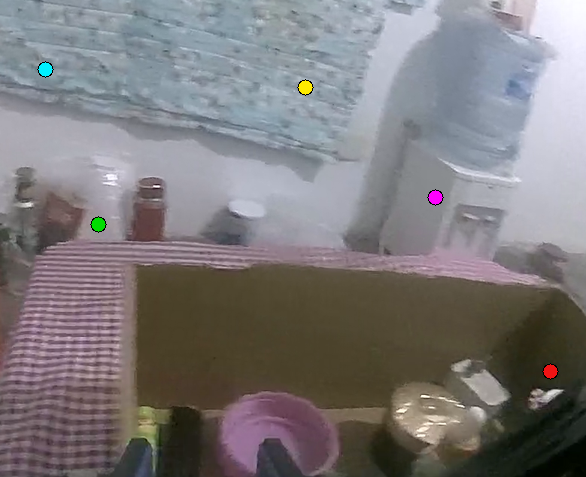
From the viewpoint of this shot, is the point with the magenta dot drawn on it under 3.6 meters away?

yes

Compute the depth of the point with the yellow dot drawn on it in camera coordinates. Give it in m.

1.47 meters

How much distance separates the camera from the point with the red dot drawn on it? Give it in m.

0.39 meters

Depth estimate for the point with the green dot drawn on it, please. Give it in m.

1.40 meters

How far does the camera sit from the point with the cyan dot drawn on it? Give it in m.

1.23 meters

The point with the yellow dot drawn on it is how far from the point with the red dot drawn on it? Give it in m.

1.20 meters

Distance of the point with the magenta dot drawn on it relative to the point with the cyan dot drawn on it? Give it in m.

1.09 meters

